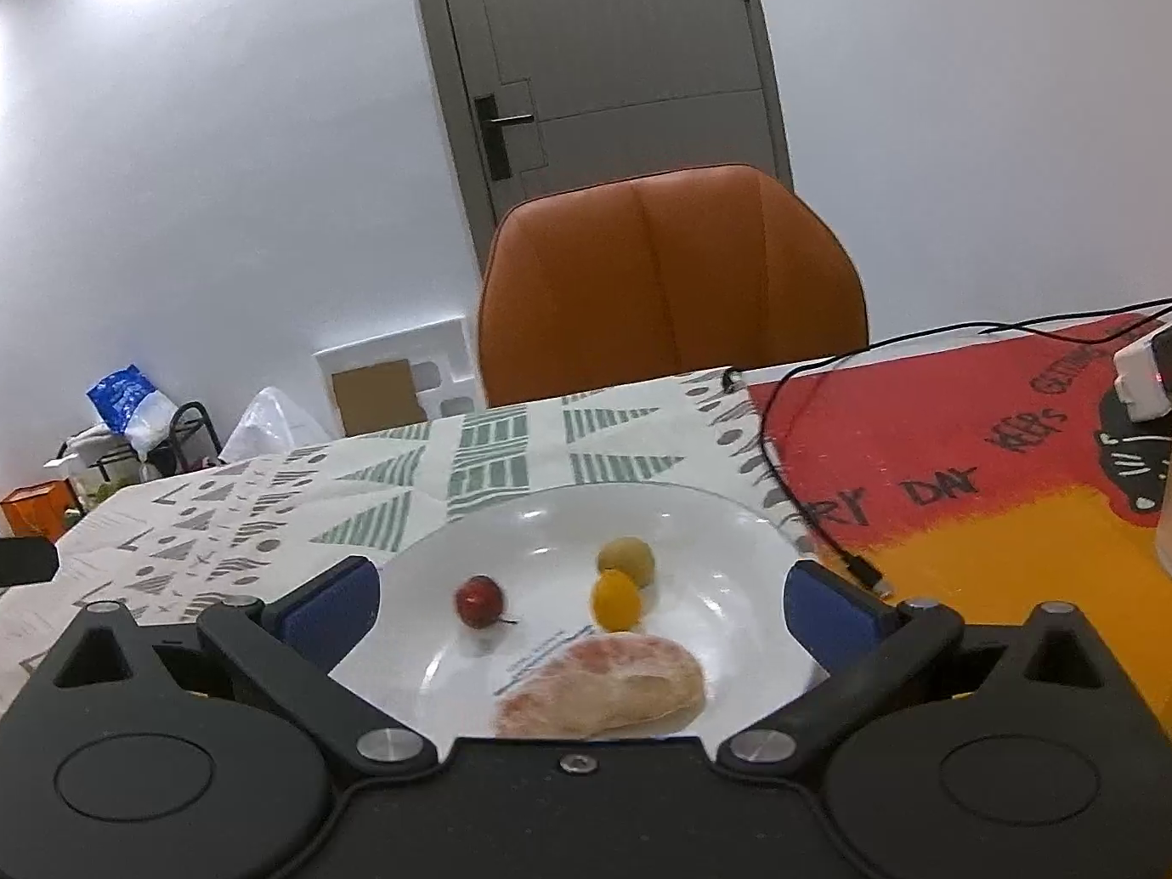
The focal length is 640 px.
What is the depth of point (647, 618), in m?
0.284
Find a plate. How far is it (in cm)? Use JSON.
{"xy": [739, 530], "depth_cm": 28.3}
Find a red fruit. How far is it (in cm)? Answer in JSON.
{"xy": [480, 600], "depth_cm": 29.1}
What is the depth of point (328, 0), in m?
1.398
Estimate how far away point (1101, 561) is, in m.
0.238
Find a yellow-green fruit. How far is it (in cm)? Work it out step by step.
Position in the image: (626, 560)
Edge pixels: (600, 547), (654, 569)
Size in the image = sqrt((654 - 600)^2 + (569 - 547)^2) = 58 px
Physical size: about 2.8 cm
Distance from the camera = focal length * physical size / size in the image = 640 * 2.8 / 58 = 30.9 cm
